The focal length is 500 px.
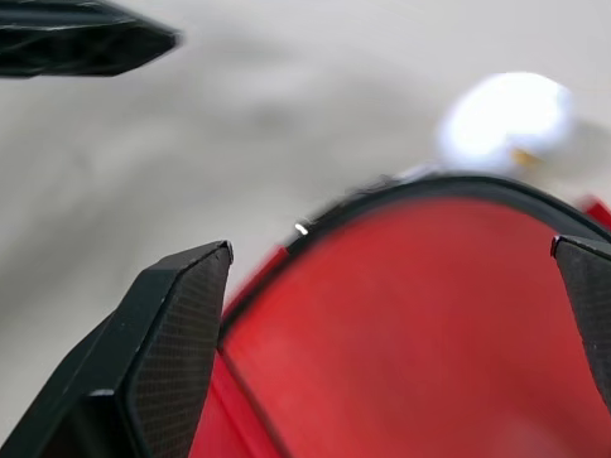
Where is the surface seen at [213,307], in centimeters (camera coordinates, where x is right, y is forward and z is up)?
(-1.7, 9.5, -1.5)

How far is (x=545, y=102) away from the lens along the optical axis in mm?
229

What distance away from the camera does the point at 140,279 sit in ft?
0.257

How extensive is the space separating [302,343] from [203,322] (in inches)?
5.49

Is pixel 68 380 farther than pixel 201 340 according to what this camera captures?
No

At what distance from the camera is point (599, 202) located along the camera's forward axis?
0.217 meters

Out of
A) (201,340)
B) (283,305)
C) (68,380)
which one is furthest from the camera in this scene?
(283,305)

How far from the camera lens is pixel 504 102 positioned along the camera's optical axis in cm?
22.7

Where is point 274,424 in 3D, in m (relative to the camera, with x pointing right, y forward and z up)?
(-0.012, 0.203, -0.079)

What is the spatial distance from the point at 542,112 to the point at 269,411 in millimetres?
185

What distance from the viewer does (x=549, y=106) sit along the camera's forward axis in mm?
229

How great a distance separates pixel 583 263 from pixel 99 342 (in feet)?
0.273

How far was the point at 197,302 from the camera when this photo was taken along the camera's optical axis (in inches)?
3.33

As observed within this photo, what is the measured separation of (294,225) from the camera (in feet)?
0.897

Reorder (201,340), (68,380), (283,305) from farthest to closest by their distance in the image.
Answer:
1. (283,305)
2. (201,340)
3. (68,380)

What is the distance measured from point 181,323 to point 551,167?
0.230m

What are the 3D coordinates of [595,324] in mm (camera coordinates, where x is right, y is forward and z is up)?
(52, 85, -17)

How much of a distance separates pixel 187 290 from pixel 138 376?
0.75 inches

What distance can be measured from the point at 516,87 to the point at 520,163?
0.123 ft

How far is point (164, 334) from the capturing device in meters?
0.070

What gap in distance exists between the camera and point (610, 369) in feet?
0.260
